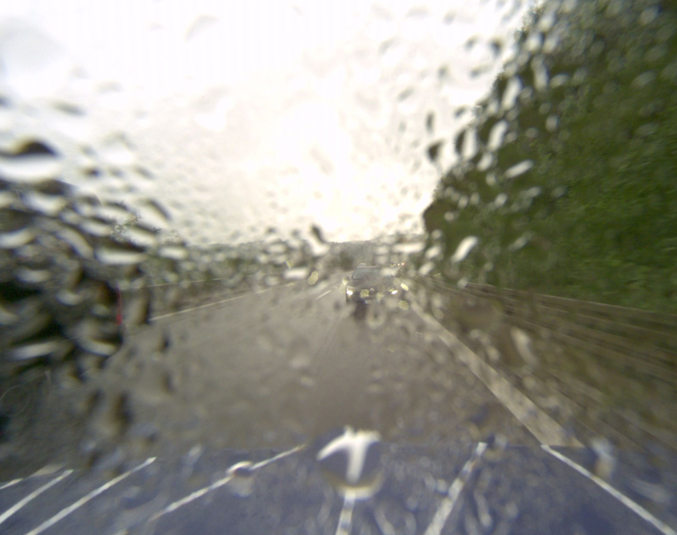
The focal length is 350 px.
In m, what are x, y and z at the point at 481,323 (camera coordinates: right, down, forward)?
(3.06, 1.19, 7.25)

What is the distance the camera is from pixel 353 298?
446 inches

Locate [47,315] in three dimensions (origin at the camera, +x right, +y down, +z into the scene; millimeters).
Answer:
(-2927, 491, 3843)

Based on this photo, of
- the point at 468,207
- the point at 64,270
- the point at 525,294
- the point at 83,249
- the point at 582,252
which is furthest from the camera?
the point at 468,207

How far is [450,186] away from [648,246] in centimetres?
4121

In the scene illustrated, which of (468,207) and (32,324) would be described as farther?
(468,207)

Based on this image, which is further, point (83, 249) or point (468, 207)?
point (468, 207)

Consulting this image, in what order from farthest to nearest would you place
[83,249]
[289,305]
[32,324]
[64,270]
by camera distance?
[289,305] → [83,249] → [64,270] → [32,324]

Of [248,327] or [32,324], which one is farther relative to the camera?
[248,327]

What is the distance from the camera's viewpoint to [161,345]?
7826 mm

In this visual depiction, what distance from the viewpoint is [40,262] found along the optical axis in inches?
154

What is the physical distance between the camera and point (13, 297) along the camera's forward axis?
11.7ft

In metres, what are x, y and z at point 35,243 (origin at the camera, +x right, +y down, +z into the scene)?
(-3.10, -0.25, 3.91)

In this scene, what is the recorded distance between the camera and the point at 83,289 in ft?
14.6

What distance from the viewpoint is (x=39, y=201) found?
157 inches

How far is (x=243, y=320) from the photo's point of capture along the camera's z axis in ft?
36.6

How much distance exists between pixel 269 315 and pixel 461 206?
81.2 feet

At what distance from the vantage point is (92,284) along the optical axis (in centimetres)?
456

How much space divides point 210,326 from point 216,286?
29.4 ft

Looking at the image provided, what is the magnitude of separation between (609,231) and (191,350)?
844 centimetres

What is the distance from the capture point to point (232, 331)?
944 cm

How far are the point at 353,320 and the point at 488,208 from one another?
63.3 ft

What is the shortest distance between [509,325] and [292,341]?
4.54m
